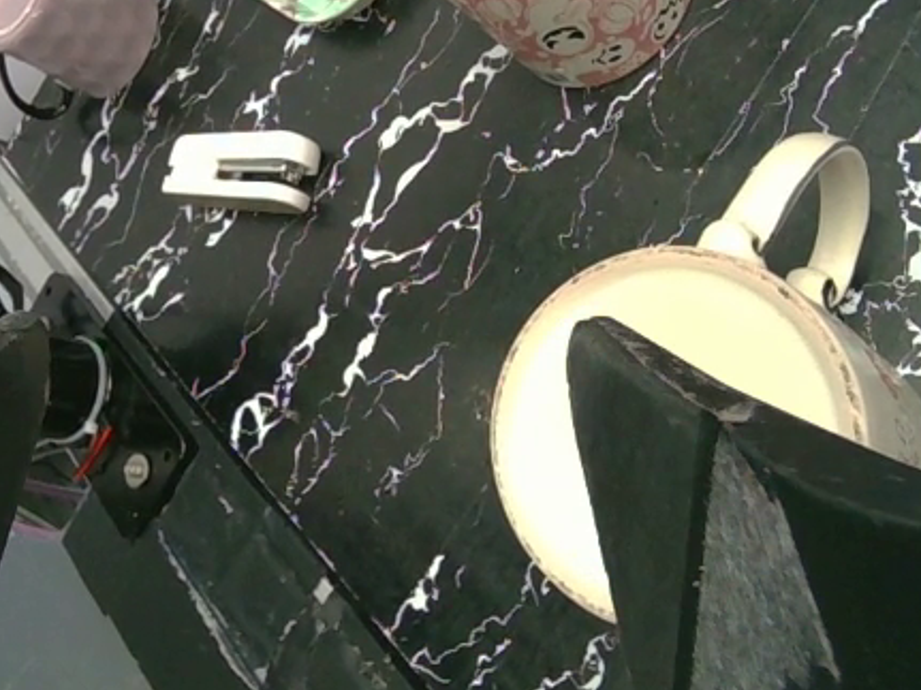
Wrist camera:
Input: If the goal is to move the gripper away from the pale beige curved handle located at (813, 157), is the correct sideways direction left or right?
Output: left
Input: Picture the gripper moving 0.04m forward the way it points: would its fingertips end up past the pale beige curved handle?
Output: No.
